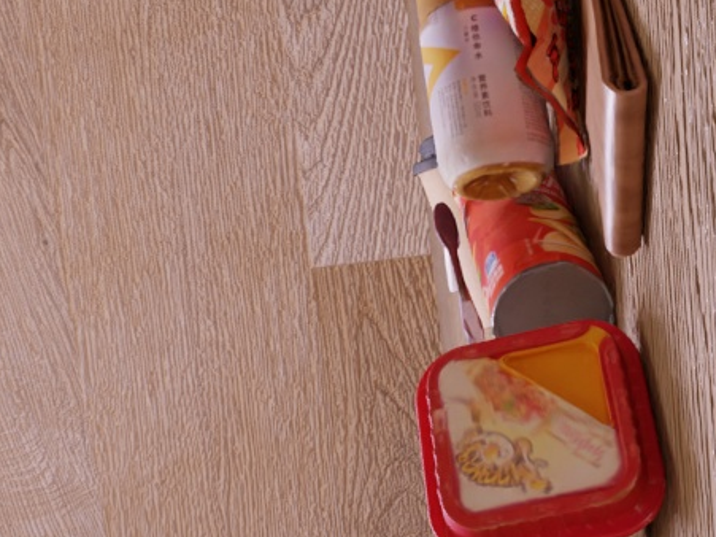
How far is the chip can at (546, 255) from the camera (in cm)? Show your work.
Edges: (551, 175), (594, 319)
True span across the line of sight ~ 9.1 cm
Span in the image = sqrt((594 - 551)**2 + (319 - 175)**2) = 150 px
Focal length ~ 1460 px
Distance from the camera = focal length * true span / span in the image = 1460 * 9.1 / 150 = 88.6 cm
